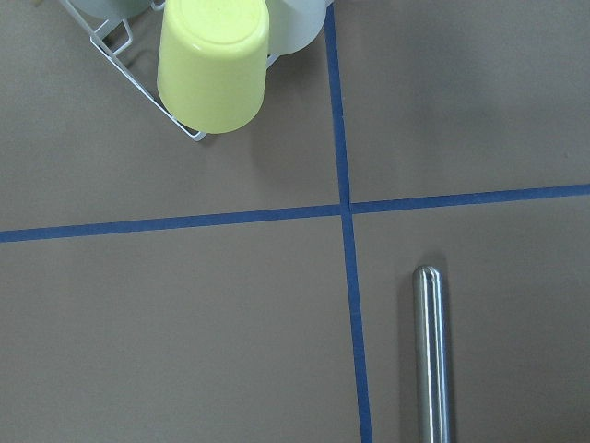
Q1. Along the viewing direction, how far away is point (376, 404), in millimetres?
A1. The depth is 375 mm.

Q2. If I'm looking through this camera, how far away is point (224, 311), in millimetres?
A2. About 379 mm from the camera.

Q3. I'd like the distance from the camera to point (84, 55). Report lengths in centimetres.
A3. Roughly 39.0 cm.

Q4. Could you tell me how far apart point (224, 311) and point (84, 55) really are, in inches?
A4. Roughly 10.4 in.

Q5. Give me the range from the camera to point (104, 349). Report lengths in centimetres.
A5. Maybe 37.6 cm.

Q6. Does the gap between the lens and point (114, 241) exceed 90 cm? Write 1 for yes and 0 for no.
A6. 0

